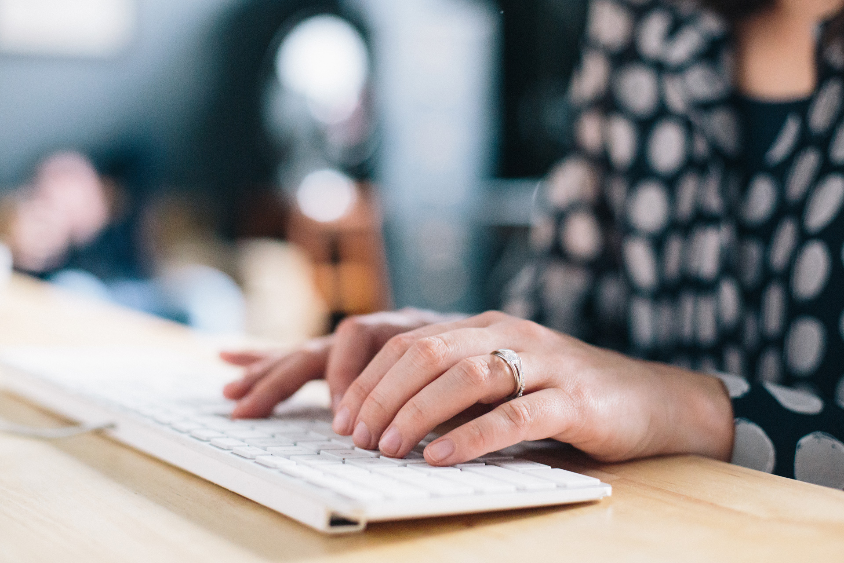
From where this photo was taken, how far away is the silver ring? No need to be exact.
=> About 43 centimetres.
